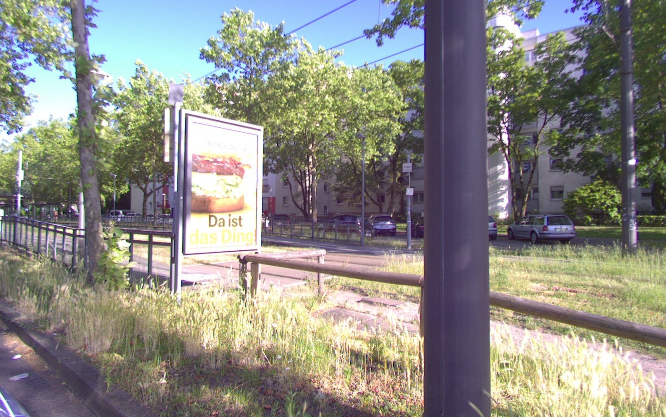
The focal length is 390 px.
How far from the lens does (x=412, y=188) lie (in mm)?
44158

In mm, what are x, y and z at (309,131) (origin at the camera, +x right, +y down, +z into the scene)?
(-1827, -5528, 29050)

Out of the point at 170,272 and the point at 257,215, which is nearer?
the point at 257,215

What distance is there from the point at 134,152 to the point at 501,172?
35342mm

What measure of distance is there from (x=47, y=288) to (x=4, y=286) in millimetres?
997

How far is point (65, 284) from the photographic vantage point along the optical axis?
676cm

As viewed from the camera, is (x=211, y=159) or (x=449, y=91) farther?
(x=211, y=159)

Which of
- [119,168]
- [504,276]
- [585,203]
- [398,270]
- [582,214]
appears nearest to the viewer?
[504,276]

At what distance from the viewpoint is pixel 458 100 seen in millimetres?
1973

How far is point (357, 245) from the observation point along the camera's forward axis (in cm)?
1671

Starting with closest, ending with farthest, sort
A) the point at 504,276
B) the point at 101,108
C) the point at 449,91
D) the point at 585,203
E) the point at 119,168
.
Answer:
the point at 449,91, the point at 101,108, the point at 504,276, the point at 585,203, the point at 119,168

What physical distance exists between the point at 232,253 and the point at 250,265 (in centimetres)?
450

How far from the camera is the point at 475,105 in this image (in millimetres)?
1958

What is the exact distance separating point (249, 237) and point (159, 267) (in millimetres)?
5044

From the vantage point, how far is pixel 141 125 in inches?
1153

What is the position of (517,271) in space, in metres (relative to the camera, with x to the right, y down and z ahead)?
(4.31, 1.43, 9.44)

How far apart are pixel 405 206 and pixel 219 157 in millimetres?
41284

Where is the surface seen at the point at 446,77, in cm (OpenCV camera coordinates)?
(56, -64, 198)

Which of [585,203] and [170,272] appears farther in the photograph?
[585,203]

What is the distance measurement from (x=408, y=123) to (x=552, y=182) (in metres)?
14.9

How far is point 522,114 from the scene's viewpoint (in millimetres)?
29482

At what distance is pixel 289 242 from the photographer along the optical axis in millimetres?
17571

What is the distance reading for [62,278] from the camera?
7.36 m
